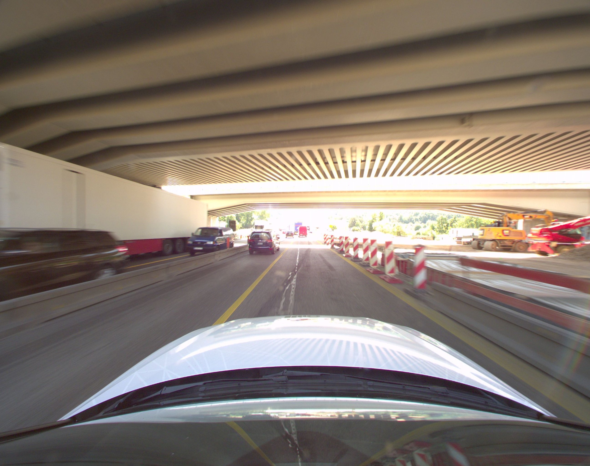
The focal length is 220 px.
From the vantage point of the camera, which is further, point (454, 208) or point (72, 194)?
point (454, 208)

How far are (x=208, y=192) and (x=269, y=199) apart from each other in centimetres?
931

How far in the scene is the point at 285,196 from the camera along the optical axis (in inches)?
1248

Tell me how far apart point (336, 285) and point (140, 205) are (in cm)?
1100

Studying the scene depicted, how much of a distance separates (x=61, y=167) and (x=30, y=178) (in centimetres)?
106

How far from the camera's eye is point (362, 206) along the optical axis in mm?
36349

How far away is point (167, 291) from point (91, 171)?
688 centimetres

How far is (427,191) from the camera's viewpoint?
26.8 m

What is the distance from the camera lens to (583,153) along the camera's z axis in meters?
14.0

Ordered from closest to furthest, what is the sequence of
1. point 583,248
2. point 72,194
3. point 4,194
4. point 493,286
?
point 493,286
point 4,194
point 72,194
point 583,248

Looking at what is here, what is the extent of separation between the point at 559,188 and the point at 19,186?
128 feet

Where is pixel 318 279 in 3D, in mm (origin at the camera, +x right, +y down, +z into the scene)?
(631, 1529, 7155)

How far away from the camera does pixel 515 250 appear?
22.4m

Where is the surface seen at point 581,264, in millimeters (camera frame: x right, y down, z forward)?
(17251, 2007, 13473)

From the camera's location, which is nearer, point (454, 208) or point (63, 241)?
point (63, 241)

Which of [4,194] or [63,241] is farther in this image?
[4,194]

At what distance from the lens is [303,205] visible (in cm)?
3478

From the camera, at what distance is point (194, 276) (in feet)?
26.0

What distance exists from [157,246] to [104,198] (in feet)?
14.1

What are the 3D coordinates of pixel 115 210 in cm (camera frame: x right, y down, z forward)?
(-825, -94, 994)

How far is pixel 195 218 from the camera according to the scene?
17.5m

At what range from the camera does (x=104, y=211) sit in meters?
9.34

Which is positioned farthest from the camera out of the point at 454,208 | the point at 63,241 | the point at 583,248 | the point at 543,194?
the point at 454,208
